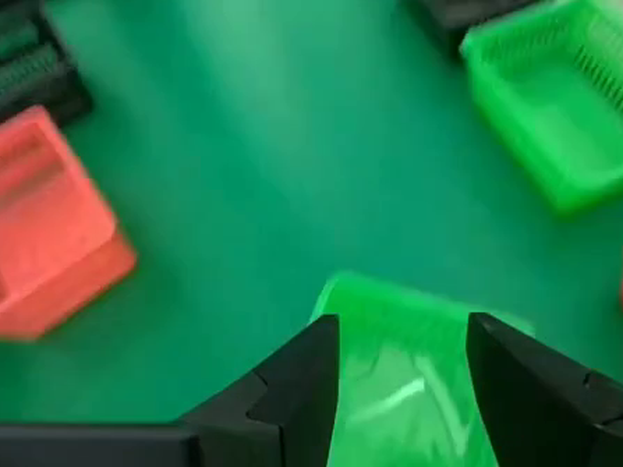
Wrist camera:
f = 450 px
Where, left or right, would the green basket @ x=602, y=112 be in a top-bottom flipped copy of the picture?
right
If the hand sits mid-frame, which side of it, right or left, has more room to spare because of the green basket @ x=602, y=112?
left
